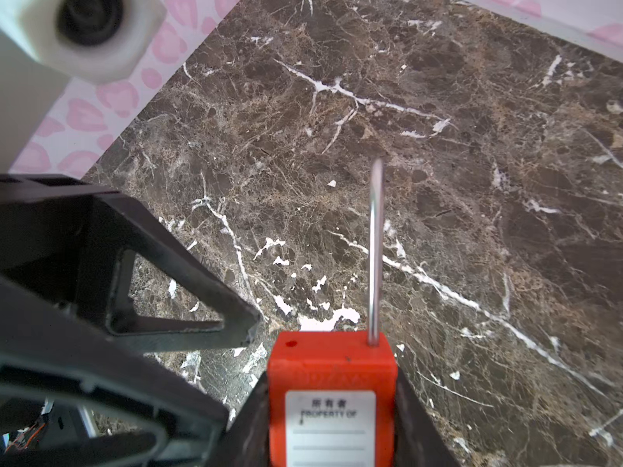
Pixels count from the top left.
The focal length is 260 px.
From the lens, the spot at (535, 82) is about 28 centimeters away.
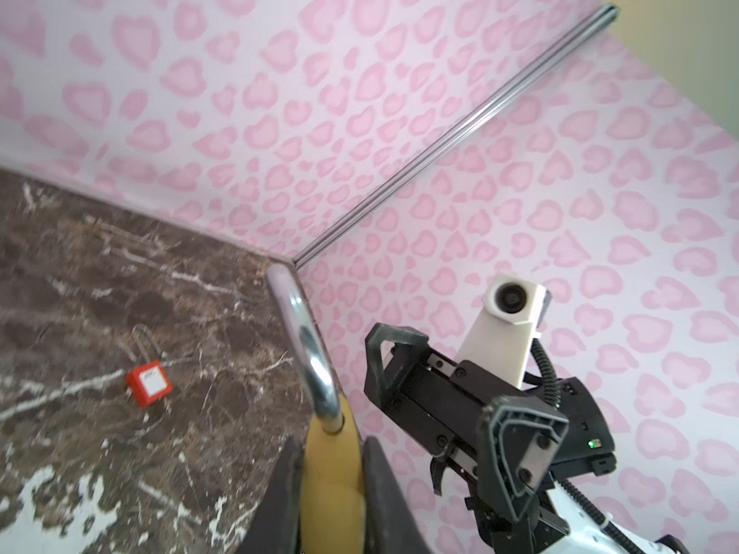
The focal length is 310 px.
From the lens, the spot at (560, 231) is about 76 centimeters away.
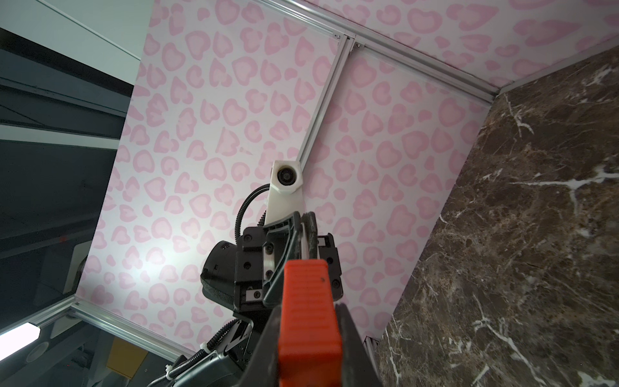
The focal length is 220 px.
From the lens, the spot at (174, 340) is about 72 centimeters away.
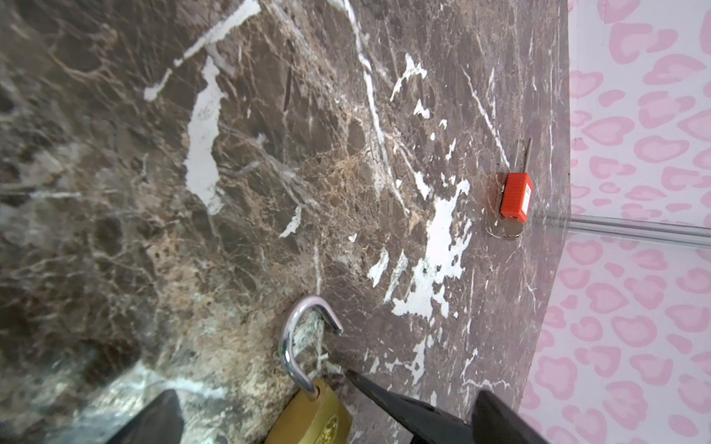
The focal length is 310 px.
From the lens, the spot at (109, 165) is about 8 centimeters away.
